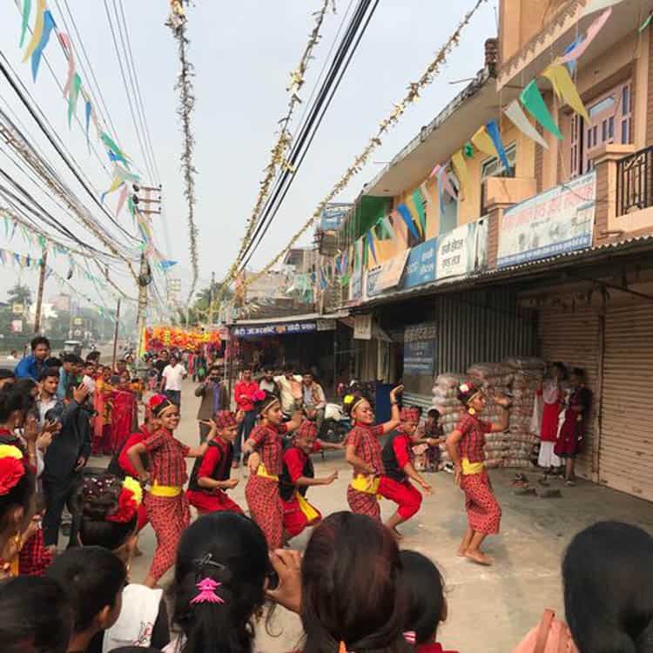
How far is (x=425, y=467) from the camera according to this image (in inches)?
392

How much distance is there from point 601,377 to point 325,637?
26.7 ft

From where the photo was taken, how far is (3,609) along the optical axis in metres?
1.49

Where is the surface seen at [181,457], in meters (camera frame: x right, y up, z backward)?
(-1.13, -1.02, -4.79)

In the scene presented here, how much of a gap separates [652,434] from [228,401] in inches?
300

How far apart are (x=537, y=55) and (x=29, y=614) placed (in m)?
9.56

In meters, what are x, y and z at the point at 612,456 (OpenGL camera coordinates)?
(3.92, -1.78, -8.38)

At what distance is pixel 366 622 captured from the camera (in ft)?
4.80

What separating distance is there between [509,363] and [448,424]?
139 cm

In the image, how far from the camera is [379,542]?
1.52 m

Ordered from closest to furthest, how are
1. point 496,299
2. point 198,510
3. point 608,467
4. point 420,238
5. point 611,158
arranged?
point 198,510 < point 611,158 < point 608,467 < point 496,299 < point 420,238

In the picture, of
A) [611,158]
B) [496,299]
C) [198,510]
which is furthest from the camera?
[496,299]

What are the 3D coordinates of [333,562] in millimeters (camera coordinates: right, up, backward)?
(18, -576, -1498)

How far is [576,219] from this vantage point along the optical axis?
7.51 meters

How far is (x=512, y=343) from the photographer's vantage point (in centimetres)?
1051

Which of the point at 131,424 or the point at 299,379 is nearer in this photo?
the point at 131,424

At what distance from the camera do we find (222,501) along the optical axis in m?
5.06

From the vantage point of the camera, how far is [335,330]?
17906 mm

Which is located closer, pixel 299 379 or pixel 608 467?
pixel 608 467

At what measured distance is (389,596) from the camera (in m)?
1.48

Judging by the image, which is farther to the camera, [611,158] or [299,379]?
[299,379]

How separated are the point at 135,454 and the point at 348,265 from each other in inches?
521

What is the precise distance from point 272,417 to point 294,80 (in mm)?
4156
